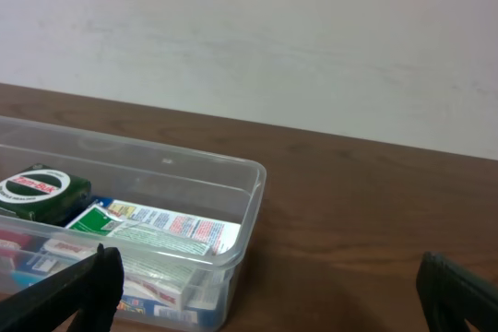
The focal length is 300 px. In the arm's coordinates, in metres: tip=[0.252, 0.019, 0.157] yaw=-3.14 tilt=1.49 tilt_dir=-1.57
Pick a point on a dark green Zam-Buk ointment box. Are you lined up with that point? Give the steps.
Dark green Zam-Buk ointment box: at (41, 195)
Going straight down, the gripper lands: below the image
Error right in the image: about -0.200 m
Error up in the image: about 0.151 m
Image right, in the arm's axes = (cos(yaw), sin(yaw)) = (cos(-3.14), sin(-3.14)) = (-1.000, -0.002)
Image up, in the arm's axes = (-sin(yaw), cos(yaw)) = (0.002, -1.000)
Move = error right * image right + error up * image up = -0.200 * (-1.000, -0.002) + 0.151 * (0.002, -1.000) = (0.200, -0.151) m
Goal = tip + move = (0.252, 0.019) + (0.200, -0.151) = (0.452, -0.132) m
Length of the move = sqrt(0.200^2 + (-0.151)^2) = 0.251 m
Lined up (within 0.02 m)? 0.251 >= 0.02, so no
